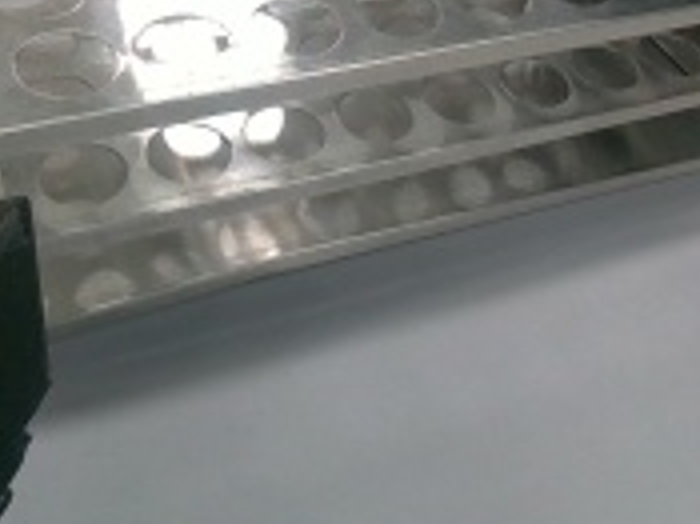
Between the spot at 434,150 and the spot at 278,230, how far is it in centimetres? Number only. 4.3
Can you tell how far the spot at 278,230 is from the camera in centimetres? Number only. 21.3
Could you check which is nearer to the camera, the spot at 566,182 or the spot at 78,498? spot at 78,498
